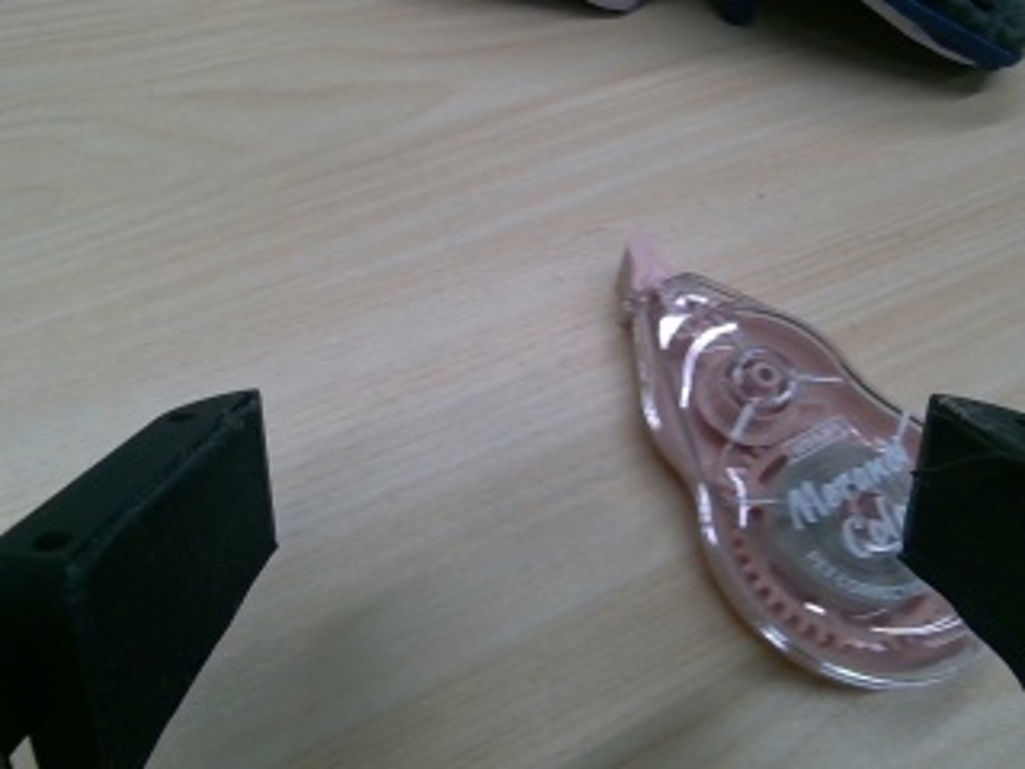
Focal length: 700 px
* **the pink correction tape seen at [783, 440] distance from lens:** 12.5 cm
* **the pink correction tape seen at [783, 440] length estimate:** 7.6 cm
